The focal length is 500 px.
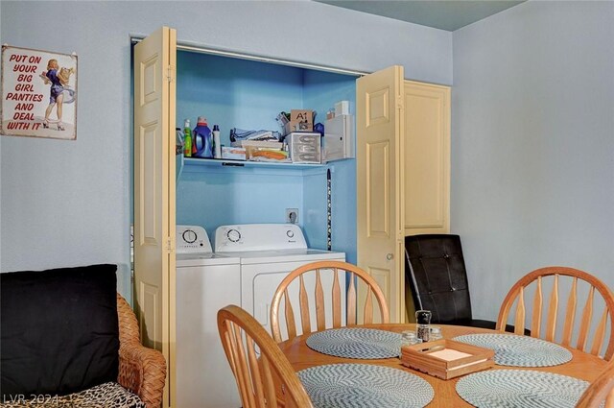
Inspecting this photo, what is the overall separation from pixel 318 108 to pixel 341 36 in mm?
778

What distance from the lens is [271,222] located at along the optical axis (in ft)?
13.1

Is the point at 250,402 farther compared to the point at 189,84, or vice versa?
the point at 189,84

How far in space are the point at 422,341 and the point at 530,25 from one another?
7.91 feet

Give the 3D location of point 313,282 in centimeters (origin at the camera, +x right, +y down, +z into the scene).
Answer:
(4, 51, 327)

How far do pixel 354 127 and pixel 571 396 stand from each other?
2469 mm

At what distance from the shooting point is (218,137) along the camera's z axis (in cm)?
349

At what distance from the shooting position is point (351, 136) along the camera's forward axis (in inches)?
136

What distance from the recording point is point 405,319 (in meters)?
3.40

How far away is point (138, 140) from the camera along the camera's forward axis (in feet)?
8.64

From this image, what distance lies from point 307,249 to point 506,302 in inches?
77.7

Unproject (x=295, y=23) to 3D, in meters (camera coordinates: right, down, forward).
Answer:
(-0.07, -1.11, 3.09)

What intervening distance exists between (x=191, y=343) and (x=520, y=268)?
2084mm

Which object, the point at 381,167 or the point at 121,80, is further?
the point at 381,167

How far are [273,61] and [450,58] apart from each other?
1457mm

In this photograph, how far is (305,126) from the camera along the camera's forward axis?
3805mm

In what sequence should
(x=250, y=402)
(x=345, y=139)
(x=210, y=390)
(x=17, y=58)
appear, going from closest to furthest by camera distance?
(x=250, y=402)
(x=17, y=58)
(x=210, y=390)
(x=345, y=139)

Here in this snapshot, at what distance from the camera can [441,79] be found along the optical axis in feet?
12.1

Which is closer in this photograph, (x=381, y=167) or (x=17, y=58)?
(x=17, y=58)

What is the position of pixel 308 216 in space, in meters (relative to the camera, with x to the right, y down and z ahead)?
(0.01, 0.10, 4.03)

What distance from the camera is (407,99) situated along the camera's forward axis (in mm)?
3566

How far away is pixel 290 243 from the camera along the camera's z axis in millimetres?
3840

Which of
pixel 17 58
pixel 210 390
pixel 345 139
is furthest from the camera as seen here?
pixel 345 139
